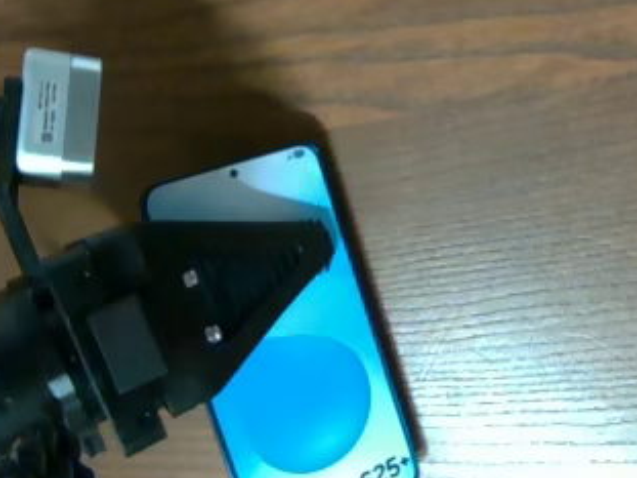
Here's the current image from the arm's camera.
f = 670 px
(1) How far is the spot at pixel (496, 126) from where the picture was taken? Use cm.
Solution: 26.1 cm.
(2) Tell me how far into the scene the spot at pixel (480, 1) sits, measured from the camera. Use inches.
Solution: 10.0 in.
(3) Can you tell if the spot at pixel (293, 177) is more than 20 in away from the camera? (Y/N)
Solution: N.
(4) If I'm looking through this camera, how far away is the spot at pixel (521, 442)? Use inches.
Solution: 11.1 in.
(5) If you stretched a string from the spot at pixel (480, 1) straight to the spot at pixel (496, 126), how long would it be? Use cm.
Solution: 5.0 cm.
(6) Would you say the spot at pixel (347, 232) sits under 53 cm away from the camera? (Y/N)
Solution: Y.
